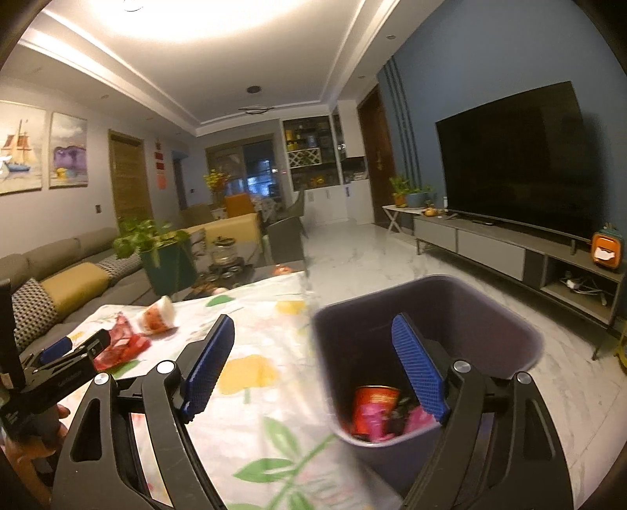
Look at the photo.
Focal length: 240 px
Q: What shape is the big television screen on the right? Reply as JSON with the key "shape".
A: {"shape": "rectangle"}
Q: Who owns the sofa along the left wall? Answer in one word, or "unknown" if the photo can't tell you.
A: Unknown
Q: For the red can at (381, 395) and the grey bin at (490, 314), how much farther from the camera is the first? Give it in inches. Digits only.
A: 3.1
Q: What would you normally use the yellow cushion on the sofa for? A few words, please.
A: Resting or leaning on comfortably
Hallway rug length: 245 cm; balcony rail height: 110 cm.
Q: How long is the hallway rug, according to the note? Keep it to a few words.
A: 245 cm
